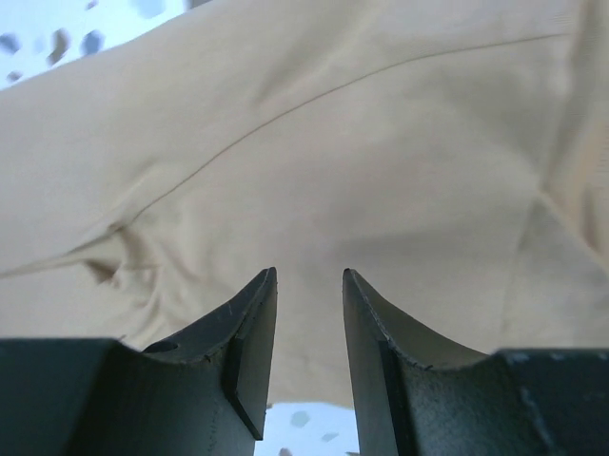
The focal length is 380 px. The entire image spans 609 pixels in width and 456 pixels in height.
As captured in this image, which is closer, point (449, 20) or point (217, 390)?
point (217, 390)

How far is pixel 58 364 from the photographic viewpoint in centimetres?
3.3

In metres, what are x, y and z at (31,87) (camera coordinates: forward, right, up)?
(0.217, -0.164, 0.086)

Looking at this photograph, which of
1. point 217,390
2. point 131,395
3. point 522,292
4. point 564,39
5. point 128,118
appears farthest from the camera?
point 128,118

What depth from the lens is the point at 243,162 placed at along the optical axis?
199 millimetres

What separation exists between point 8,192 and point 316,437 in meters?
0.252

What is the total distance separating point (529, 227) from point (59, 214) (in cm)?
26.9

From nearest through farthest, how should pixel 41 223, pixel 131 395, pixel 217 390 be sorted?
1. pixel 131 395
2. pixel 217 390
3. pixel 41 223

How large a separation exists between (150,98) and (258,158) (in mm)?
69

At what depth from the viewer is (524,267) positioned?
7.10 inches

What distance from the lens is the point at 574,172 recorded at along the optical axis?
166 millimetres

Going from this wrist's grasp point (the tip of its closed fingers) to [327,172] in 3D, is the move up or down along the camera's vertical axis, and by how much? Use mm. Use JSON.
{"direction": "up", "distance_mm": 49}

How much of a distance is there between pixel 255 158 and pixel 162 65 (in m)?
0.070

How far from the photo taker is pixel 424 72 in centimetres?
17.0

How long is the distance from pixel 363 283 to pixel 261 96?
11.5 cm

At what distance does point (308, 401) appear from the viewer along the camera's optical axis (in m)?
0.227

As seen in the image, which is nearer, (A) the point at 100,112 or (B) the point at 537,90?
(B) the point at 537,90

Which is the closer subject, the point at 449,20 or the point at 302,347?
the point at 449,20

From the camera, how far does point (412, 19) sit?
0.545ft

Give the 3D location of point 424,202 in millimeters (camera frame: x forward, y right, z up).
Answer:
(184, 55, 15)

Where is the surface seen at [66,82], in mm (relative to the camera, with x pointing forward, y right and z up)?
(211, -140, 87)

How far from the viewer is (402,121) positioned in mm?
177

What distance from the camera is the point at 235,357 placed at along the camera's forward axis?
7.4cm

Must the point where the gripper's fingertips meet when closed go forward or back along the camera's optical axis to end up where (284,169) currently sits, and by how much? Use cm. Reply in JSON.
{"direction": "forward", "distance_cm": 4.6}

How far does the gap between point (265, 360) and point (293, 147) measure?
0.370 ft

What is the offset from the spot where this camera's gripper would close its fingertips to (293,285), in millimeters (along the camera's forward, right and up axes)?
(61, -9, -11)

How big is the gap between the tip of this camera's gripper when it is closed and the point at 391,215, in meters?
0.063
